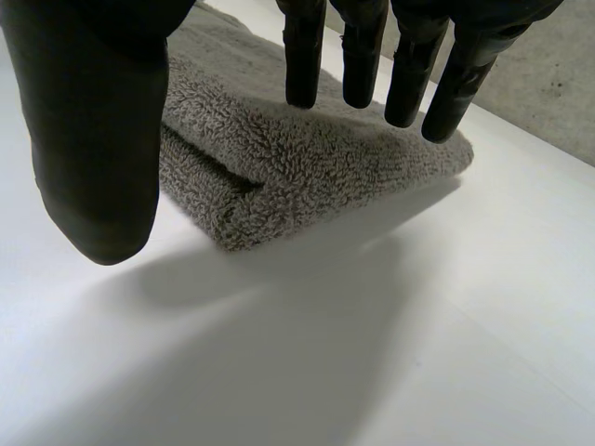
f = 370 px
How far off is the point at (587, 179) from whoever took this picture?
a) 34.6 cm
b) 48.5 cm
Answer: b)
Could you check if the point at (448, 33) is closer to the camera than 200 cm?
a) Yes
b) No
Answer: a)
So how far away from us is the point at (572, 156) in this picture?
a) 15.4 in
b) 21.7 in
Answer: b)
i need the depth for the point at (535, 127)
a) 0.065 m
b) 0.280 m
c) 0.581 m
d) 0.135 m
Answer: c)
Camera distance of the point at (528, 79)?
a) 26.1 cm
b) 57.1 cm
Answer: b)
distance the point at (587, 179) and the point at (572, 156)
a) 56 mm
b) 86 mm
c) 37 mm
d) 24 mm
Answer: b)
